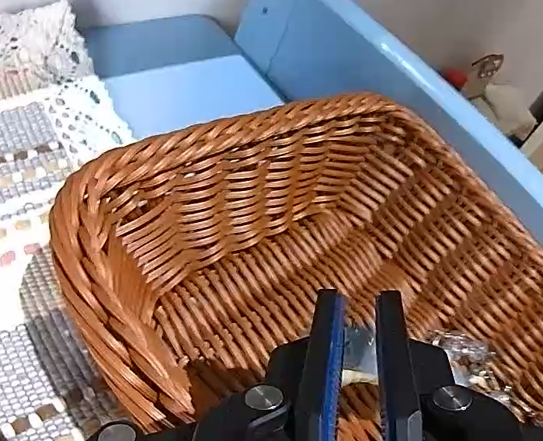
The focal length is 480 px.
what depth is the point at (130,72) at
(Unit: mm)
About 289mm
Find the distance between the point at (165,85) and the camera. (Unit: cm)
About 29.4cm
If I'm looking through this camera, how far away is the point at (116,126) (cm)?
About 25.9cm
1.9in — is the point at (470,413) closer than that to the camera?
No
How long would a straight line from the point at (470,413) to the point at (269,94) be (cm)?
About 27.7cm
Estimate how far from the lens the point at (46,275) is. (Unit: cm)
About 19.7cm
